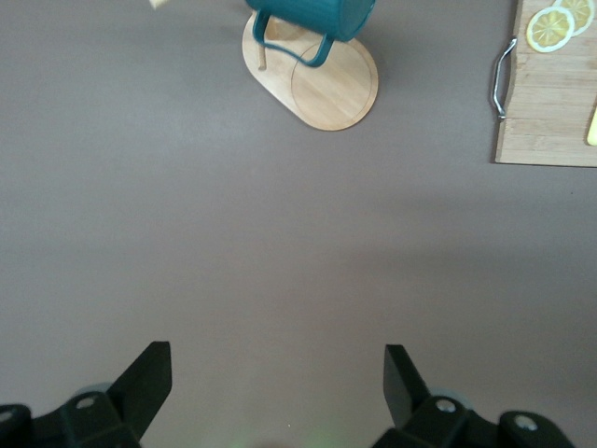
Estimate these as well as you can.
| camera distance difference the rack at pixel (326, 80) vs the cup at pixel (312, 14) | 0.246 meters |
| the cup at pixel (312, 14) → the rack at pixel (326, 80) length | 0.252 meters |
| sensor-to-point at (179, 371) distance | 0.649 meters |
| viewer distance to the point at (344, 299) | 0.610 meters |
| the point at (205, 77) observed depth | 0.548 meters |
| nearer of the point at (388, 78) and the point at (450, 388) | the point at (388, 78) |
